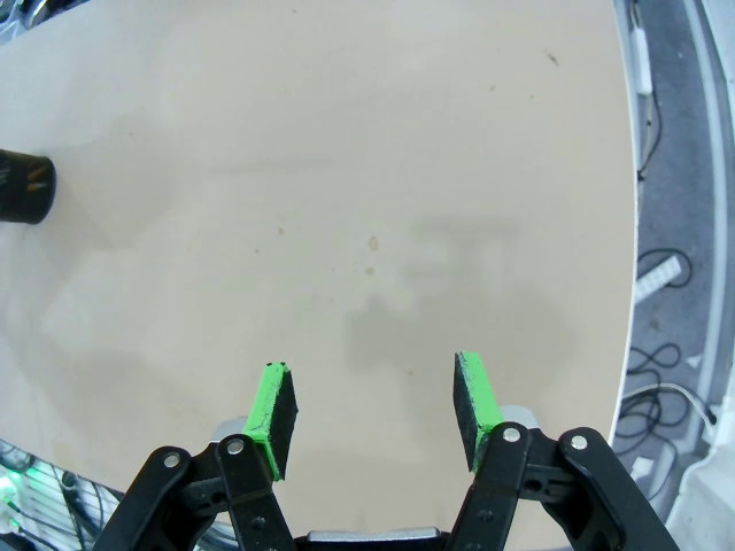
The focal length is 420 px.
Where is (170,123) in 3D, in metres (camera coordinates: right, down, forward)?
(-0.188, -0.152, 0.344)

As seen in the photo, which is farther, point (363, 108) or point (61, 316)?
point (61, 316)

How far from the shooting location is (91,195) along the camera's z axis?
358 millimetres

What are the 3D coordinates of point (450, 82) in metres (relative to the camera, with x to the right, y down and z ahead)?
(0.069, -0.169, 0.315)

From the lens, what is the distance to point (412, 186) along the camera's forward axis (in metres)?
0.325

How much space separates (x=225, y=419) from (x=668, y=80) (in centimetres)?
154.4

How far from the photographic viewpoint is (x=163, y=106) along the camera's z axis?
0.344 m

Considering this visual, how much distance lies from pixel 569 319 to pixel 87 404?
0.492 metres

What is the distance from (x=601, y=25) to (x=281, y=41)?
11.86 inches

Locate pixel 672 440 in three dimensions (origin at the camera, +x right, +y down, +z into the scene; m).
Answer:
(1.039, 0.535, 1.077)

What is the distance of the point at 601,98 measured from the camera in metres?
0.302

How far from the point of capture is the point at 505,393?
1.071ft

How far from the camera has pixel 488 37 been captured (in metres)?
0.309

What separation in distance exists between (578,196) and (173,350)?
1.257ft

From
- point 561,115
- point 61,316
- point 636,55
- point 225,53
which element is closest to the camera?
point 561,115

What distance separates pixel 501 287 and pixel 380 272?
0.321 ft

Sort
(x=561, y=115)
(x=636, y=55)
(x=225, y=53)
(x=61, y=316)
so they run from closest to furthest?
(x=561, y=115) < (x=225, y=53) < (x=61, y=316) < (x=636, y=55)

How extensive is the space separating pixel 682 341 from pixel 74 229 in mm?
1518

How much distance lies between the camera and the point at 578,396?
1.062ft

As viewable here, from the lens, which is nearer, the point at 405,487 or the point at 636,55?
the point at 405,487

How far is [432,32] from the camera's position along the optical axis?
1.029 ft

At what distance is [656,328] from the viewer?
42.16 inches

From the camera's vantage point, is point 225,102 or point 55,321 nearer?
point 225,102
